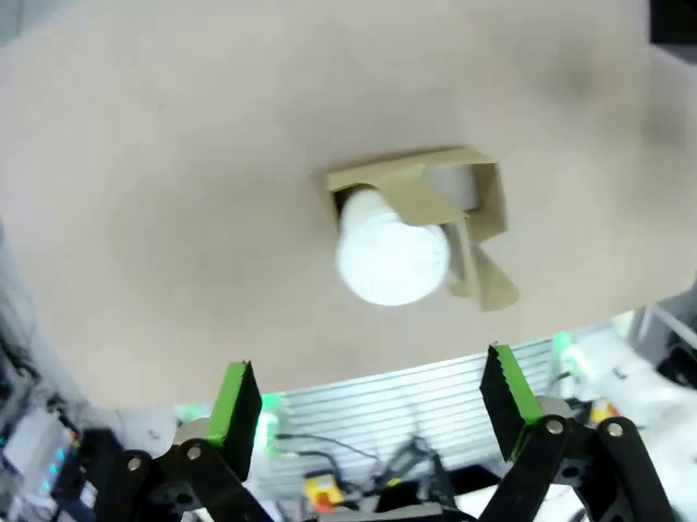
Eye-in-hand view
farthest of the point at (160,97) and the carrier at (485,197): The carrier at (485,197)
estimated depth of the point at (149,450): 1.797 meters
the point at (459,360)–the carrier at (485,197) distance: 0.412 meters
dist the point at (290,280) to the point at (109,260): 0.255 meters
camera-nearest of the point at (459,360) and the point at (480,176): The point at (480,176)
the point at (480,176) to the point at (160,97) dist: 0.396 meters
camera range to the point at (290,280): 0.507 meters
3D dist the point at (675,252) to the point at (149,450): 2.332 meters
